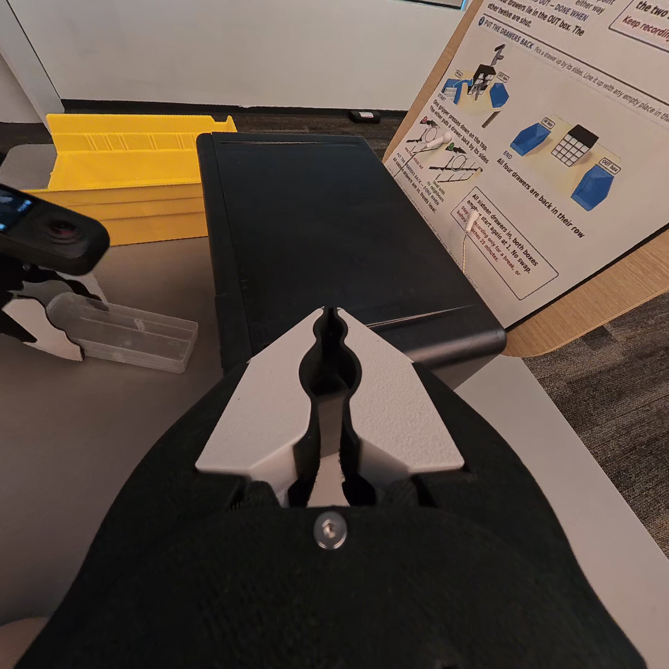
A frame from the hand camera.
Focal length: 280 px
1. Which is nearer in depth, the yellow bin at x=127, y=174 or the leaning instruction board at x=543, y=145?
The leaning instruction board.
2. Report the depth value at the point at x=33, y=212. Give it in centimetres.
19.1 centimeters.
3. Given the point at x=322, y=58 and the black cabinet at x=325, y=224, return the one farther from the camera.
The point at x=322, y=58.
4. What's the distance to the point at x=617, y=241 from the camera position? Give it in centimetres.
19.8 centimeters.
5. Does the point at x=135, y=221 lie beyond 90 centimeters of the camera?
No.
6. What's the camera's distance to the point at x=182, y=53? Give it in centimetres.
201.5 centimeters.
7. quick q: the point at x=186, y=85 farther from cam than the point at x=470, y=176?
Yes.
